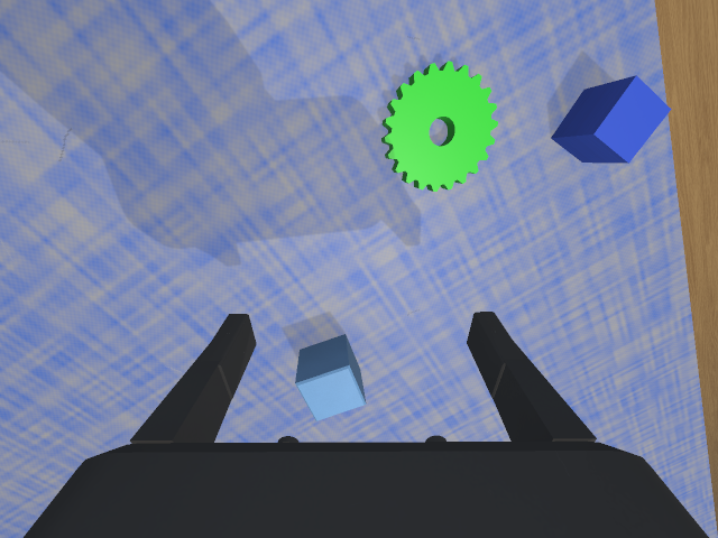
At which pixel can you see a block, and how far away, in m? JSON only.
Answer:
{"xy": [330, 378], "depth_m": 0.156}

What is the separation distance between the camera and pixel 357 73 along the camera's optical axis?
131 mm

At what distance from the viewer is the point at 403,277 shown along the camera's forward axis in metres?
0.17

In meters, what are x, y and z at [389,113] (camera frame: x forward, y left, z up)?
(0.139, -0.016, 0.078)

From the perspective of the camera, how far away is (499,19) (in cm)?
13.0

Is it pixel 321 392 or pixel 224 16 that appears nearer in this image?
pixel 224 16

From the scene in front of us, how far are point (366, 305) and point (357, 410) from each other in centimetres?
9.1

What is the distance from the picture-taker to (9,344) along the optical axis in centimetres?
16.1

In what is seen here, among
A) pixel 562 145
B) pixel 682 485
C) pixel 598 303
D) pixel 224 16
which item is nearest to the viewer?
pixel 224 16

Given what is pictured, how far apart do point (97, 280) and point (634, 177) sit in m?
0.32

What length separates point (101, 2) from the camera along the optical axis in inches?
4.43

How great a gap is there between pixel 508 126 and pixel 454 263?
0.264ft

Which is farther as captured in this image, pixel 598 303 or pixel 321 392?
pixel 598 303

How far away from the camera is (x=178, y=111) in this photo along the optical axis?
12.9cm

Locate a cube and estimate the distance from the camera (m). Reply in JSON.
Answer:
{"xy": [610, 121], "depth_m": 0.127}

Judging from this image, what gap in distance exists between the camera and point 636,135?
13.1cm

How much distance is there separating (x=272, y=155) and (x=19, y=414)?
23.5cm

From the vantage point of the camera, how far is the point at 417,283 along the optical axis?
177 mm

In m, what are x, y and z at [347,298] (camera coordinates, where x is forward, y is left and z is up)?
(0.175, 0.007, -0.019)

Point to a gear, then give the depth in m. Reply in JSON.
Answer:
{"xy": [459, 119], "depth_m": 0.136}
